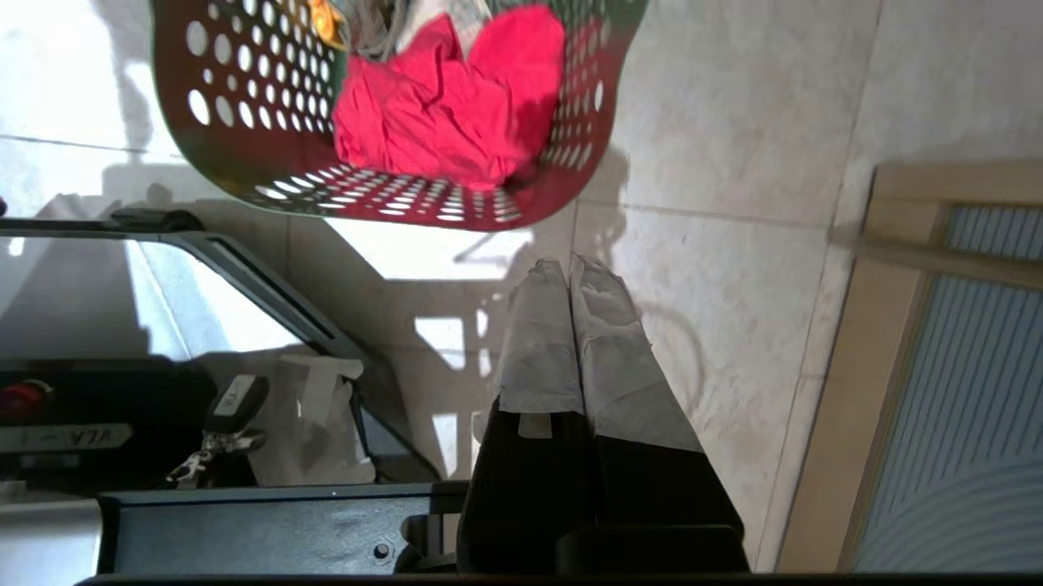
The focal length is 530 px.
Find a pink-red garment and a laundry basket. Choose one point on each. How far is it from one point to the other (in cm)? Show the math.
Pink-red garment: pixel (443, 116), depth ≈ 45.6 cm
Laundry basket: pixel (248, 70), depth ≈ 38.7 cm
Gap in the image plane ≈ 13.5 cm
Depth gap = 45.6 - 38.7 = 6.9 cm
Straight-line distance = sqrt(gap in the image plane^2 + depth gap^2) = sqrt(13.5^2 + 6.9^2) = 15.2 cm
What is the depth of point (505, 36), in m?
0.489
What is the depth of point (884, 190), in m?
0.648
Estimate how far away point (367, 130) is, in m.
0.487
